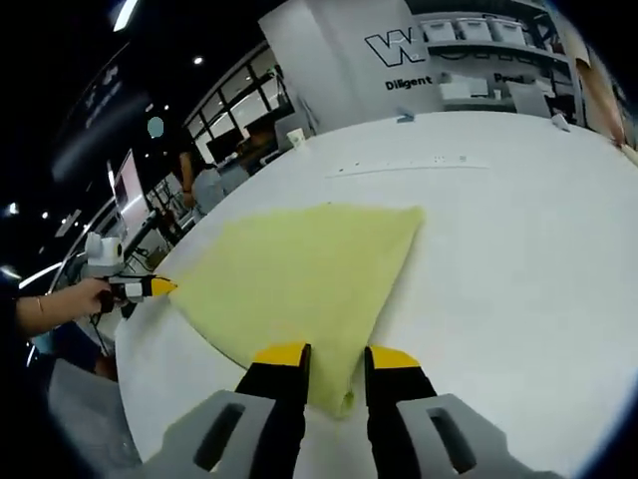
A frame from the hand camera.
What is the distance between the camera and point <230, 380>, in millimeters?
139 mm, roughly.

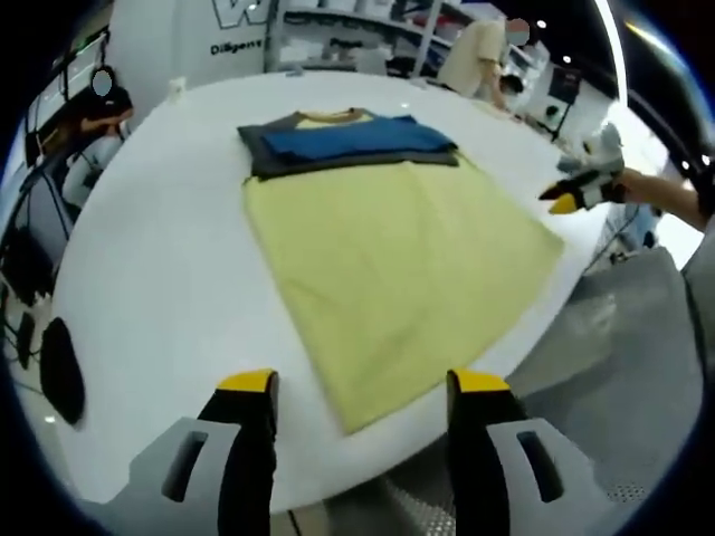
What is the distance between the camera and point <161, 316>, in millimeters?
130 mm, roughly.

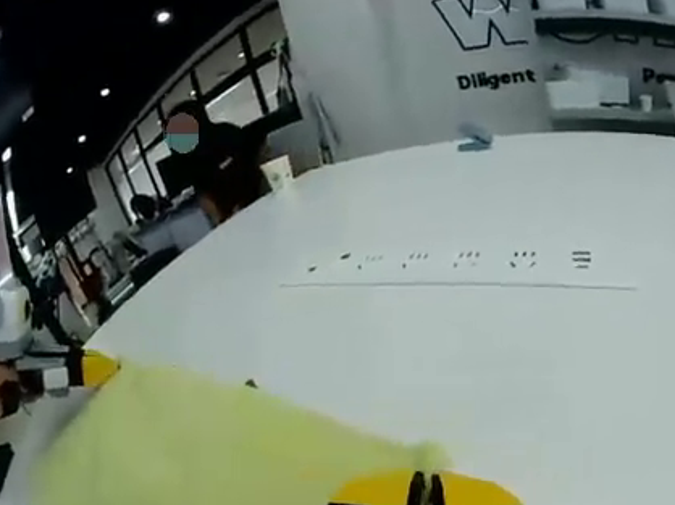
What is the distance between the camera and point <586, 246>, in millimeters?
205 mm, roughly.

